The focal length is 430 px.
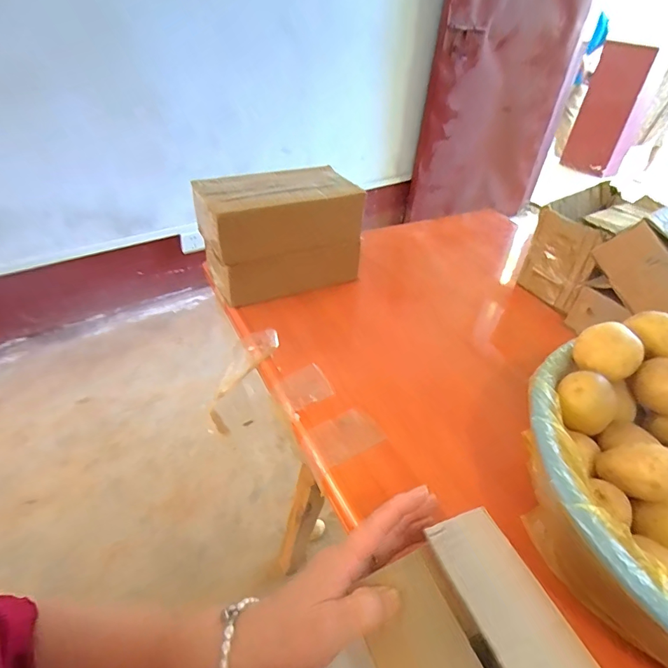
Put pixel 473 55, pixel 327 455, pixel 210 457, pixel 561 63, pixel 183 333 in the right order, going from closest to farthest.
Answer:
1. pixel 327 455
2. pixel 210 457
3. pixel 183 333
4. pixel 473 55
5. pixel 561 63

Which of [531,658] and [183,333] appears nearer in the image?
[531,658]

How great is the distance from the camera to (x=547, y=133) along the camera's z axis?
225.1 centimetres

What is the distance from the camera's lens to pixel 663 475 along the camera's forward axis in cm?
30.3

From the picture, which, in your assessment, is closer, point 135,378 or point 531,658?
point 531,658

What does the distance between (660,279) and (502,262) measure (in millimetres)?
333

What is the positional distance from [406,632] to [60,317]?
5.604 feet

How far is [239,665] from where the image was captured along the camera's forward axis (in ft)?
0.888

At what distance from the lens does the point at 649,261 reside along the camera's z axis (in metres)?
0.482

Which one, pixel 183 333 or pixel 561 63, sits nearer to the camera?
pixel 183 333

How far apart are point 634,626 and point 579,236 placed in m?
0.460

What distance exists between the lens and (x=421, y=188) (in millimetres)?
2104

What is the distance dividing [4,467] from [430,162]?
6.242ft

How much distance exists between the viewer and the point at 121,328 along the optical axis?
5.312 ft

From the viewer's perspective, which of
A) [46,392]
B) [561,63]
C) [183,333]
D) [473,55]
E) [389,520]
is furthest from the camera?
[561,63]

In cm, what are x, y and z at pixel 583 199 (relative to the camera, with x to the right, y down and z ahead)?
(38.9, -21.0, 67.9)

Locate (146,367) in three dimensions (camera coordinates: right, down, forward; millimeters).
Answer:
(-639, 114, 1477)

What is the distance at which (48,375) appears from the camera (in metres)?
1.465

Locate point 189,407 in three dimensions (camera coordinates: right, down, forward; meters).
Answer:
(-0.442, 0.225, 1.332)

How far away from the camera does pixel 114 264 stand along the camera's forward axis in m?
1.566

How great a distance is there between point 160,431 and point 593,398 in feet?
3.895

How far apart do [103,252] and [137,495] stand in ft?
2.828

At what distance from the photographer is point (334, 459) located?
433 millimetres
